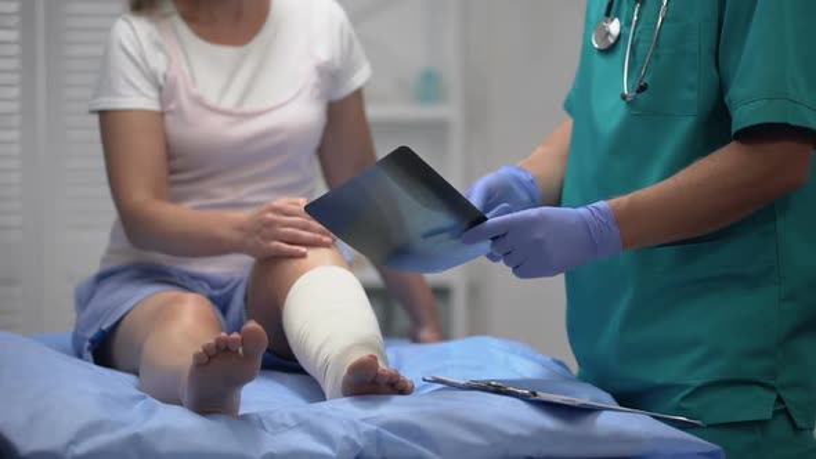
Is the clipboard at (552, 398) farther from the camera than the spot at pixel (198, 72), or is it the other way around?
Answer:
the spot at pixel (198, 72)
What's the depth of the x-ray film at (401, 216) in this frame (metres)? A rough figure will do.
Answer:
roughly 1.68 m
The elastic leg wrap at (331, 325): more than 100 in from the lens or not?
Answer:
nope
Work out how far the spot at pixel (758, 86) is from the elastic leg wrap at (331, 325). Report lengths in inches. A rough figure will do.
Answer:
roughly 23 in
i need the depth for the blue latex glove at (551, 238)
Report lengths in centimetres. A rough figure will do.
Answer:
roughly 170 cm
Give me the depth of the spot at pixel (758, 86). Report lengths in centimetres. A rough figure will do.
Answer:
roughly 162 cm
